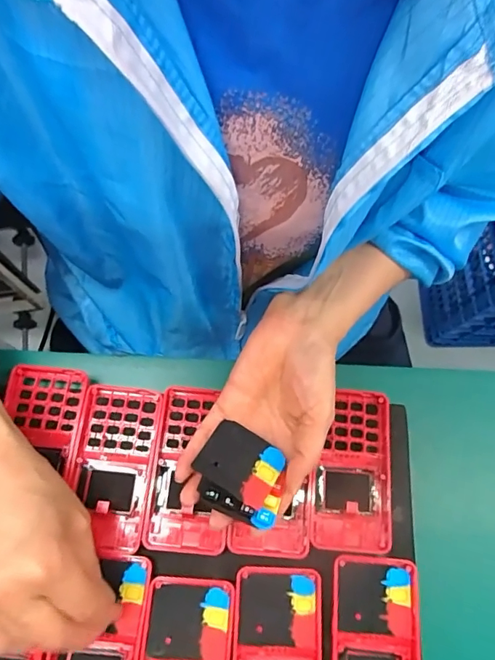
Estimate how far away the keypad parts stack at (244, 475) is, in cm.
32.3
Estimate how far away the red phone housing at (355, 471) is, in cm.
37.4
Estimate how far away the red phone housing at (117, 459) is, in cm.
36.5
